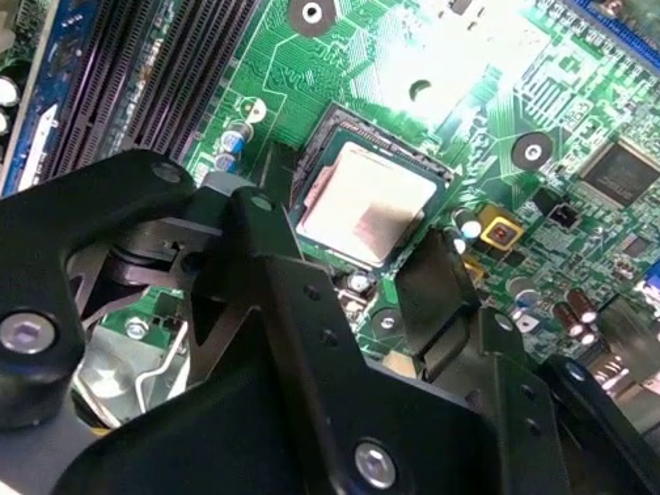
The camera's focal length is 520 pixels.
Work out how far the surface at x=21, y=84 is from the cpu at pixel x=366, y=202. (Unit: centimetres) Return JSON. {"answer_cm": 9.5}
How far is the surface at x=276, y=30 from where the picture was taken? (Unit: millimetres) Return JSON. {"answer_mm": 131}
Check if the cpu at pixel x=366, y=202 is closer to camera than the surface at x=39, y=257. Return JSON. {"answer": false}
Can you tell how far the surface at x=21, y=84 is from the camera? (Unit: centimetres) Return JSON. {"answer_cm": 12.3}
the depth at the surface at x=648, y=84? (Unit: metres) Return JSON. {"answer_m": 0.145}
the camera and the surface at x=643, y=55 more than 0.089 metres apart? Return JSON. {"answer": true}
